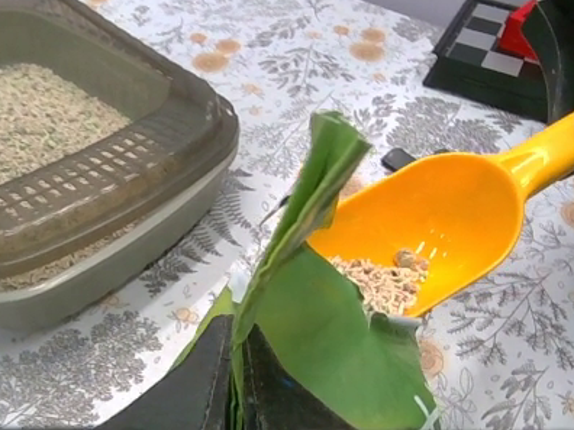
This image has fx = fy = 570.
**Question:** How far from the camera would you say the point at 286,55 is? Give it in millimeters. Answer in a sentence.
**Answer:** The z-distance from the camera to the point at 286,55 is 663mm.

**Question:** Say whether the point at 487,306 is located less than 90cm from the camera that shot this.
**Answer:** yes

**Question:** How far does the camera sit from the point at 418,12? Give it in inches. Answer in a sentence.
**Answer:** The camera is separated from the point at 418,12 by 31.1in.

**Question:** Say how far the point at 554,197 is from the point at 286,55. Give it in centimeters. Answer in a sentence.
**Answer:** The Euclidean distance from the point at 554,197 to the point at 286,55 measures 32.1cm.

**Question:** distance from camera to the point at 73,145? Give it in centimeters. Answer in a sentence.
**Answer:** Looking through the camera, the point at 73,145 is about 49.7cm away.

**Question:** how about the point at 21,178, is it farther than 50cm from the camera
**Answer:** no

